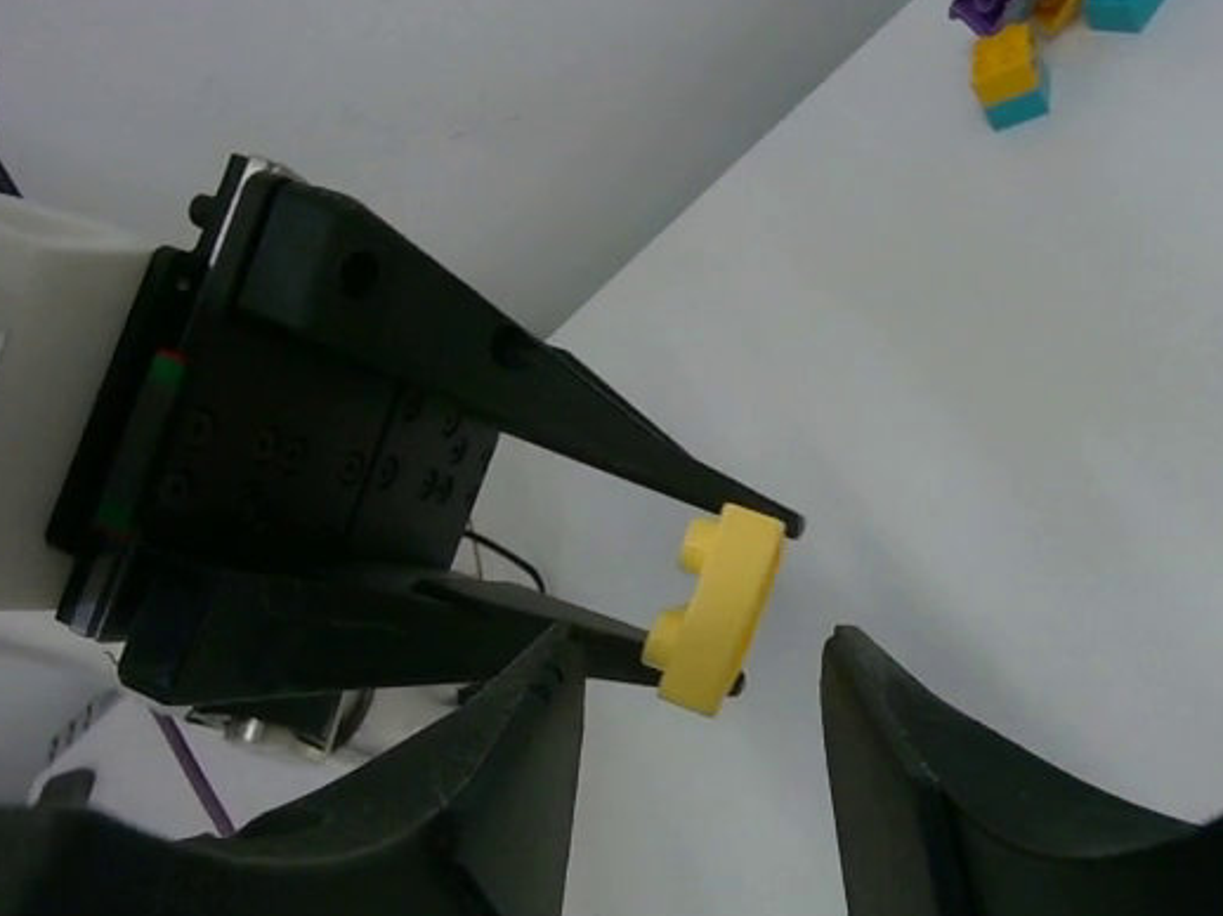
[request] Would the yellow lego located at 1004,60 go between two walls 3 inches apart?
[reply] Yes.
